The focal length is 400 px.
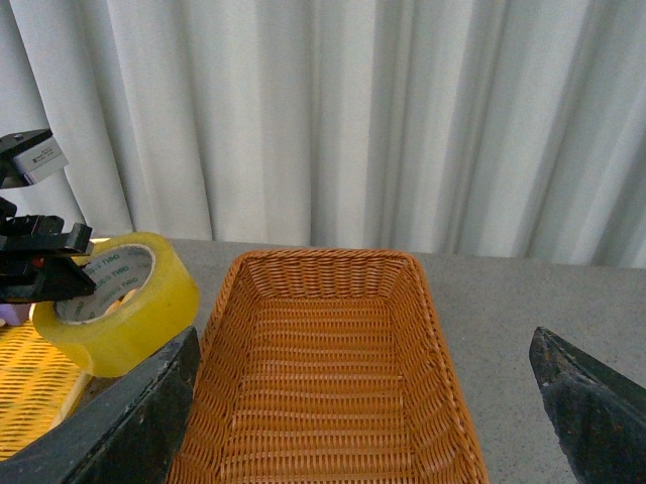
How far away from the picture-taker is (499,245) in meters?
0.671

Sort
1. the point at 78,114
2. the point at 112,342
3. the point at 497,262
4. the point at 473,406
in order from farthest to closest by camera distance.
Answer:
the point at 497,262 → the point at 78,114 → the point at 473,406 → the point at 112,342

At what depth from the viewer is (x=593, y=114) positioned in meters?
0.568

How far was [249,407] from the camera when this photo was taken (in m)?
0.395

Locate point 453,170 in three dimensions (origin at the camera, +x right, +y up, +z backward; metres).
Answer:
(0.199, 0.116, -0.613)

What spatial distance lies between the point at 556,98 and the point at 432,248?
0.283m

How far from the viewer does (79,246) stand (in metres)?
0.280

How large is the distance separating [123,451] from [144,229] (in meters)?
0.707

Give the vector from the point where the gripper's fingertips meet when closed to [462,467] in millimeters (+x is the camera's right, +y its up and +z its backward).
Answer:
(97, -143, -198)

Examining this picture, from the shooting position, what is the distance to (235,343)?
17.42 inches

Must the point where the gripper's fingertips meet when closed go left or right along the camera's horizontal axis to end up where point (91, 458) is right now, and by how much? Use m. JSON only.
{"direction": "left", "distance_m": 0.047}

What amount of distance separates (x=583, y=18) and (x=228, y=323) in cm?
55.6

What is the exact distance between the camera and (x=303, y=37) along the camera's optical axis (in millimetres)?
529

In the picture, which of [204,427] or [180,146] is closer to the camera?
[204,427]

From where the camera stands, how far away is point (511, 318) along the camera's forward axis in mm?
535

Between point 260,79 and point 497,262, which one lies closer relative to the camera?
point 260,79

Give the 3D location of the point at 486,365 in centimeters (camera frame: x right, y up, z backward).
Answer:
(18.7, -13.7, -46.0)

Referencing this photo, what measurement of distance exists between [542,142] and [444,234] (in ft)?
0.660

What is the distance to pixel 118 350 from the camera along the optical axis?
11.34 inches

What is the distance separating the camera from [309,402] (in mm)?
400

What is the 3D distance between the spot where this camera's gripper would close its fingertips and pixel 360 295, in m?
0.453

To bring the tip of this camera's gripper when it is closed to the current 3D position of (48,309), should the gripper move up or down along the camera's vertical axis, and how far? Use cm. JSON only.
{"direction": "down", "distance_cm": 2.6}

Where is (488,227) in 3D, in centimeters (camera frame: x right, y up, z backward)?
(27.3, 3.3, -66.6)

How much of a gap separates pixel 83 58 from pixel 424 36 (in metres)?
0.475

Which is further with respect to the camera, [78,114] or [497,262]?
[497,262]

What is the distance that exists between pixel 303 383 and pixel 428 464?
144 millimetres

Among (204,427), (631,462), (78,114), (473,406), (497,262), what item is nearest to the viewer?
(631,462)
